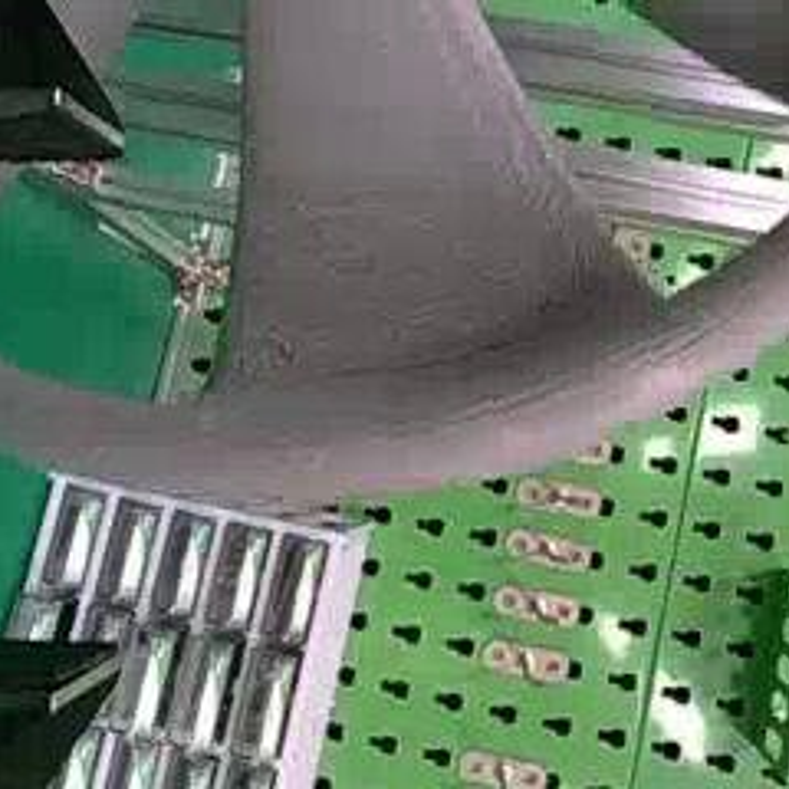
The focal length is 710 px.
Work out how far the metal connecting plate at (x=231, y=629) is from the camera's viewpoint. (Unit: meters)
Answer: 0.502 m.
